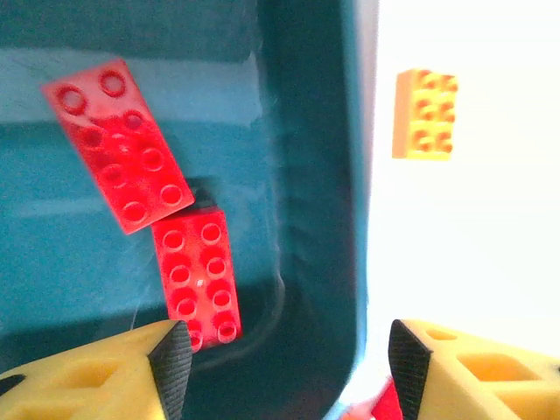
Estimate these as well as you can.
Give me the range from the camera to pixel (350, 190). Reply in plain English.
That's 126 millimetres.
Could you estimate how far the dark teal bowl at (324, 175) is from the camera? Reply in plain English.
It's about 139 millimetres away.
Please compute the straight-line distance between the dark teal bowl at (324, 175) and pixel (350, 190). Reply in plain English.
Estimated: 17 millimetres.
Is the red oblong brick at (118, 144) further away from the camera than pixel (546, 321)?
No.
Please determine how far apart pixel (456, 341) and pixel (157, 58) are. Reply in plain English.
Approximately 155 millimetres.
